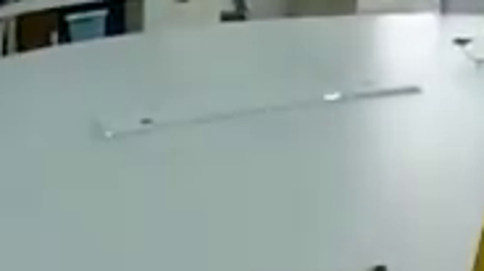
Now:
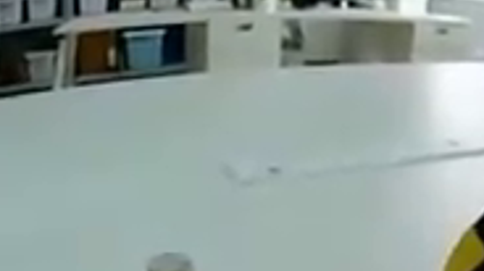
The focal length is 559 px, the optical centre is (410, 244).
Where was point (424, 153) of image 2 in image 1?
[336, 95]
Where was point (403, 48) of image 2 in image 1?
[345, 11]
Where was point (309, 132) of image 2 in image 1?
[206, 81]
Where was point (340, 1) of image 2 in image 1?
out of view
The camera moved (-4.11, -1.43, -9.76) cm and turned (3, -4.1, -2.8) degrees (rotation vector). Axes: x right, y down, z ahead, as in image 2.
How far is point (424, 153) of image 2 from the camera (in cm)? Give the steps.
In image 1: (336, 95)
Lens distortion: too large to triangulate
Depth ≈ 59.0 cm
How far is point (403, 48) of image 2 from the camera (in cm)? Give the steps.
In image 1: (345, 11)
Lens distortion: too large to triangulate
Depth ≈ 340.5 cm
